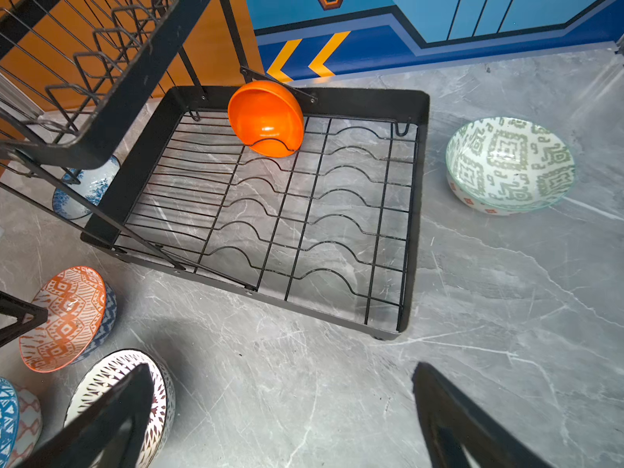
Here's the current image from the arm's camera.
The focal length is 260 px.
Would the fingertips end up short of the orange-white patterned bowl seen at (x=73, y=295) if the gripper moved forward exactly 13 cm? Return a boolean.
True
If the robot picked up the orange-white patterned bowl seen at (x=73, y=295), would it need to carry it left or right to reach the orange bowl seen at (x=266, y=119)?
Right
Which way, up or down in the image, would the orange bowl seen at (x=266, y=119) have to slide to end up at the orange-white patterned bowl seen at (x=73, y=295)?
Down
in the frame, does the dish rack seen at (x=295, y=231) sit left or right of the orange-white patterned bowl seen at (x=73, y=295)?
Right
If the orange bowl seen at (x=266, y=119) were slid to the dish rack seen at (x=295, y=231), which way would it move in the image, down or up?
Down
